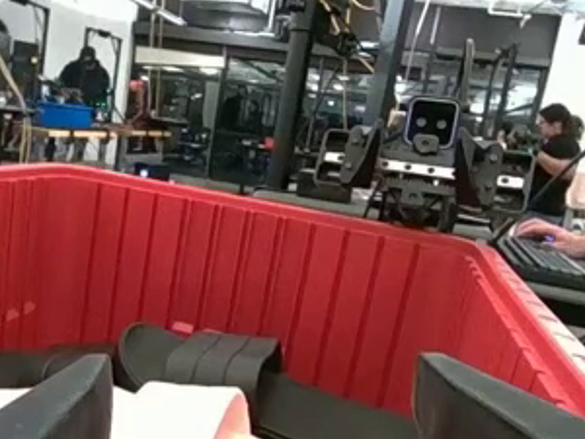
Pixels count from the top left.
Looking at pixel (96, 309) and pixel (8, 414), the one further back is pixel (96, 309).
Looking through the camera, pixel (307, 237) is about 60.4 cm away.
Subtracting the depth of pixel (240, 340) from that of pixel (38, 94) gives 420.0 cm.
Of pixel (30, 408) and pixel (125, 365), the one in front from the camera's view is pixel (30, 408).
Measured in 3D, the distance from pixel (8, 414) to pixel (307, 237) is 53.2 cm.
